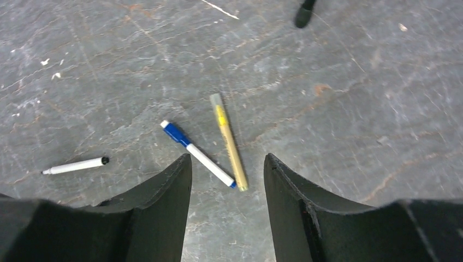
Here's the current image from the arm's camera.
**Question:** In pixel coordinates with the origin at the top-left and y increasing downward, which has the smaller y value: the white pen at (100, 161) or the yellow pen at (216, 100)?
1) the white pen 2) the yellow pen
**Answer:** 2)

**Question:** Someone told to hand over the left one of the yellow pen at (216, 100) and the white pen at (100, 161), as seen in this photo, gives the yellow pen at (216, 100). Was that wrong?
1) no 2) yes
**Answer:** 2)

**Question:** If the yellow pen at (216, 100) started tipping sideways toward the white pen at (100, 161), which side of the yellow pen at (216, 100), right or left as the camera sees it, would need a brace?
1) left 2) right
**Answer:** 1)

